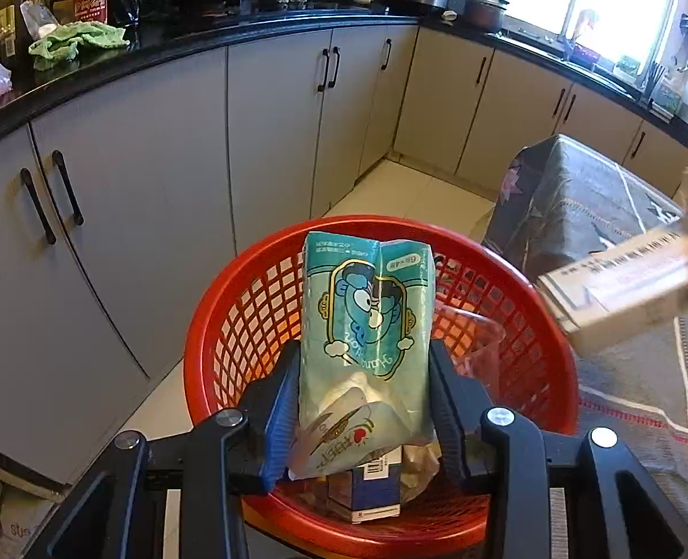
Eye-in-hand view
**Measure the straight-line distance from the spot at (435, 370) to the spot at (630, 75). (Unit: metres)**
2.224 m

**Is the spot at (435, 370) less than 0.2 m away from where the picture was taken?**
yes

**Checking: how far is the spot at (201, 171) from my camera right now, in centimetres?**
65.3 cm

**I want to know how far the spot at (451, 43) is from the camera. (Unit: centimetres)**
124.3 cm

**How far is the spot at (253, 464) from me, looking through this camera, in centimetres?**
7.1 cm

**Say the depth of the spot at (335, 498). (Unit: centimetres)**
18.5 cm

